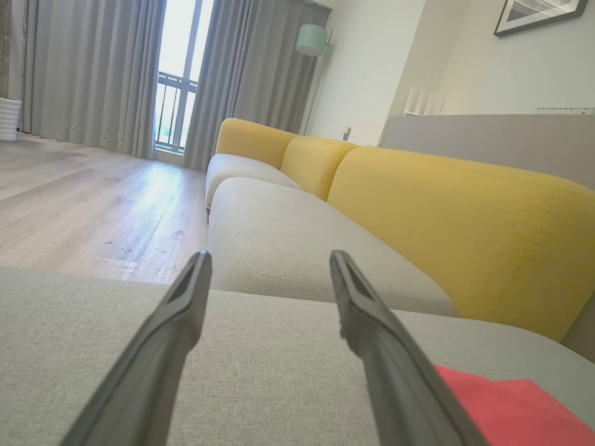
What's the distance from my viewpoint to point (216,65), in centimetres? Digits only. 324.8
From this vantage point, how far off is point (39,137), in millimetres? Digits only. 2843
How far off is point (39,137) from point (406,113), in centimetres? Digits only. 343.5
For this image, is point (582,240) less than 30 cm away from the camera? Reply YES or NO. NO
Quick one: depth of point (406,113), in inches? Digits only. 73.5
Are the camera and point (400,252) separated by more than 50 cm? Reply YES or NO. YES
